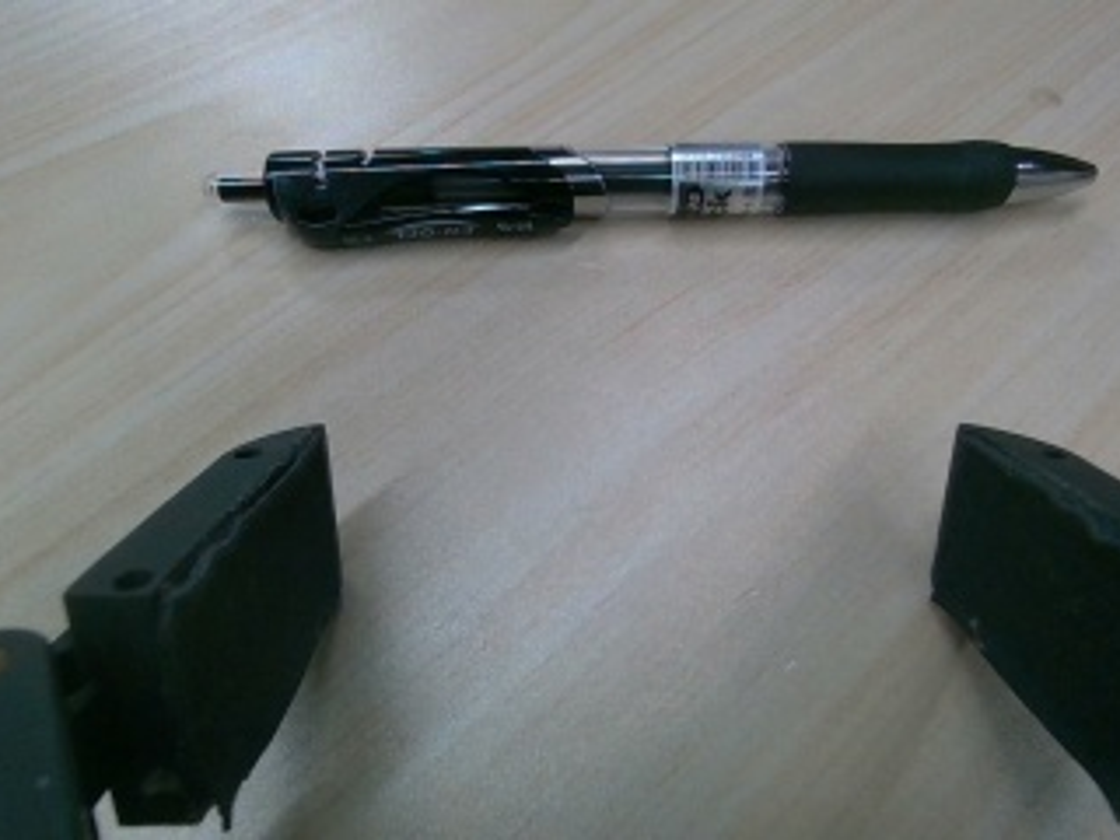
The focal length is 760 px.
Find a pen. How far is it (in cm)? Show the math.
Pixel: (379, 197)
Opposite edges: (222, 202), (1093, 173)
Span in the image = √((1093 - 222)² + (202 - 173)²) = 871 px
Actual span ≈ 14.9 cm
Depth = focal length · actual span / span in the image = 760 · 14.9 / 871 = 13.0 cm
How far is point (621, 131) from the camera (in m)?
0.144
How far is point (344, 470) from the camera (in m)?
0.110
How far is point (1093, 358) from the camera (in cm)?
12.0
